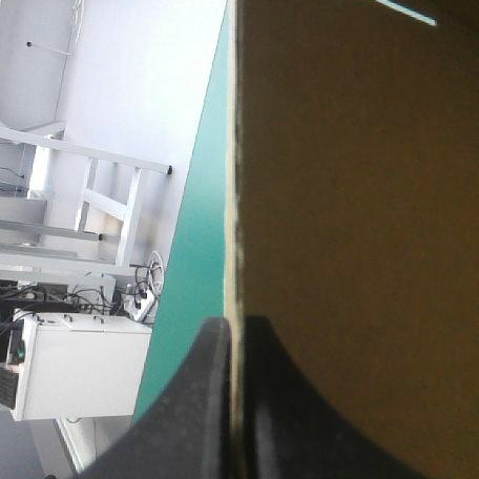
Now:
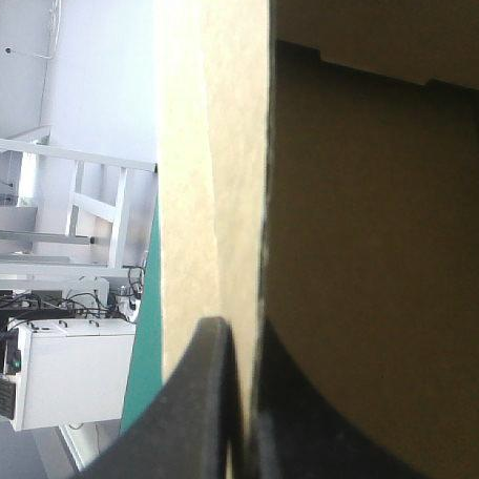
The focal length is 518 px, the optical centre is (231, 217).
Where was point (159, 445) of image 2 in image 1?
on the gripper
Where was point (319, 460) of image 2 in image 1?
on the gripper
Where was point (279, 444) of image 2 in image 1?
on the gripper
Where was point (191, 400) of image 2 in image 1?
on the gripper
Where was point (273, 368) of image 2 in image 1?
on the gripper
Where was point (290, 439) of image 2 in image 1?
on the gripper
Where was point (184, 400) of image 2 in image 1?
on the gripper
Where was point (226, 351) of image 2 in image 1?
on the gripper
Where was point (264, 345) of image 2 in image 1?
on the gripper
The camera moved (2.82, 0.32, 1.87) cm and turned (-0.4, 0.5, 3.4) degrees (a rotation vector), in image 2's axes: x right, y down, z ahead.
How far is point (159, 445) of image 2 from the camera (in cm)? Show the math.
Match in image 1: it moves with the camera, so can't triangulate
Estimated depth ~ 7.0 cm
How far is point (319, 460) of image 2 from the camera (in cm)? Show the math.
Match in image 1: it moves with the camera, so can't triangulate
Estimated depth ~ 6.5 cm
